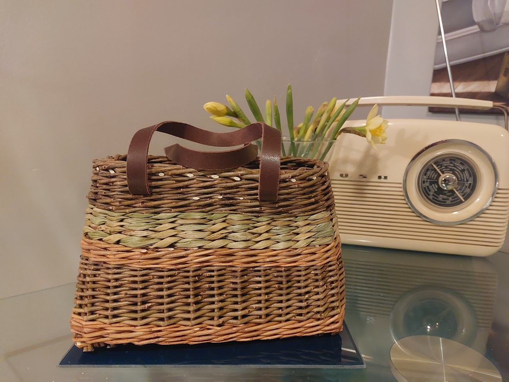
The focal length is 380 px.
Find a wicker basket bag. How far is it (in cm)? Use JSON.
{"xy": [207, 244], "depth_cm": 38.9}
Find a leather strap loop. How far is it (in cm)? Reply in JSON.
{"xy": [209, 156], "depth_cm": 40.6}
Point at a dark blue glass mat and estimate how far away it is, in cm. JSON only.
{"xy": [232, 354], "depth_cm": 40.3}
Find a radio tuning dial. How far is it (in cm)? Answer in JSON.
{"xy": [450, 182], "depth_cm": 60.5}
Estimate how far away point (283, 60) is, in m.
0.72
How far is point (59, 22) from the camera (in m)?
0.52
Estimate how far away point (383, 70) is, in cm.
86.6
